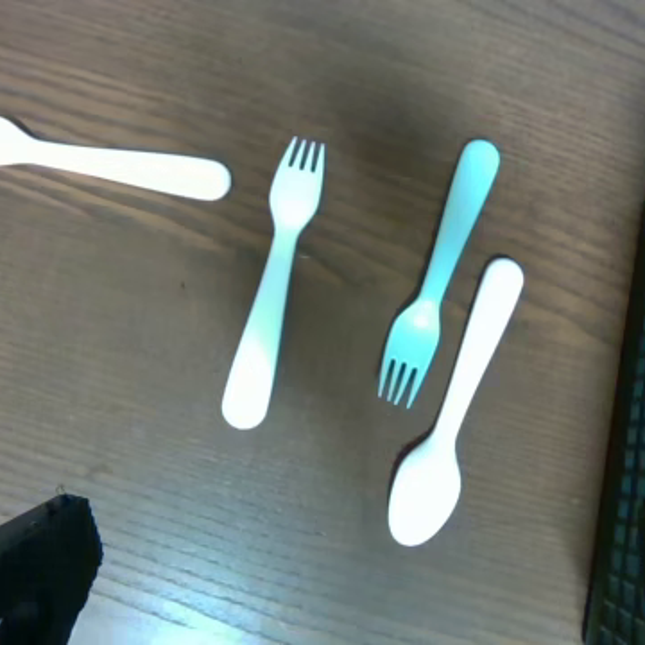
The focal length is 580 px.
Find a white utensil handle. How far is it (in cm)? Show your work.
Pixel: (183, 176)
Endpoints: (29, 150), (229, 183)
Size in the image = sqrt((229 - 29)**2 + (183 - 150)**2) = 203 px
True size ~ 10.5 cm
Depth = focal length * true size / size in the image = 580 * 10.5 / 203 = 30.0 cm
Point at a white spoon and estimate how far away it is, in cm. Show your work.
Pixel: (425, 484)
Endpoints: (407, 546), (502, 258)
Size in the image = sqrt((502 - 407)**2 + (546 - 258)**2) = 303 px
True size ~ 16.0 cm
Depth = focal length * true size / size in the image = 580 * 16.0 / 303 = 30.6 cm
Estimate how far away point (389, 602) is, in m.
0.29
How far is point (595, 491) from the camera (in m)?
0.31
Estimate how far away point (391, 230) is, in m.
0.32
